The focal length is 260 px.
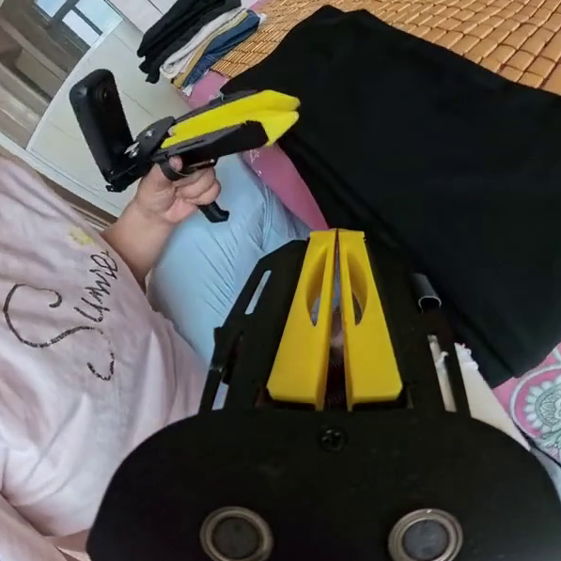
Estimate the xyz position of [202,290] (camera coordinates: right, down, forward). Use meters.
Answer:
(-0.120, 0.018, 0.405)

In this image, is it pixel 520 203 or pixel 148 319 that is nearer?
pixel 520 203

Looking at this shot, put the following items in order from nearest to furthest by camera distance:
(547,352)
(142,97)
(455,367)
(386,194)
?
(455,367)
(547,352)
(386,194)
(142,97)

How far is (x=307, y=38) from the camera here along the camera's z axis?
11.91 inches

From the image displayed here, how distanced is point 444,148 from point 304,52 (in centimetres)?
29.2

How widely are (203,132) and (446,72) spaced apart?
0.779 feet

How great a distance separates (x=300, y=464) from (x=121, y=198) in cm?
170.4

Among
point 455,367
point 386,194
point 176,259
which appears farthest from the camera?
point 176,259

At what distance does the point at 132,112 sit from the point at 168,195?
1.27m

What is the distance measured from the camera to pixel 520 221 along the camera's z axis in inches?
4.87

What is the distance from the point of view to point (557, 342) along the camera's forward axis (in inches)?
4.07

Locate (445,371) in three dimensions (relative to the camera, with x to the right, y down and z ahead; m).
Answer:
(0.043, 0.027, 0.061)

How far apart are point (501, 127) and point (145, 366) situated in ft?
1.35

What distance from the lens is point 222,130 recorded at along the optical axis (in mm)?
176

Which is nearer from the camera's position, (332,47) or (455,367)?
(455,367)

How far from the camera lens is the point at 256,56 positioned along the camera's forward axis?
0.45 metres

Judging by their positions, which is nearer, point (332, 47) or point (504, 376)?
point (504, 376)

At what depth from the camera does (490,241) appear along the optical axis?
13.7 centimetres

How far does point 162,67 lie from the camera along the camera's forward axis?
546 millimetres

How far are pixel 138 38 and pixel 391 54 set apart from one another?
4.082 feet

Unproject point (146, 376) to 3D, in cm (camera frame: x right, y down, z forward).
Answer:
(-14.9, 10.7, 27.0)

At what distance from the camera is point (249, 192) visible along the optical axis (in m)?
0.43

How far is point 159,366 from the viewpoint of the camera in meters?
0.29
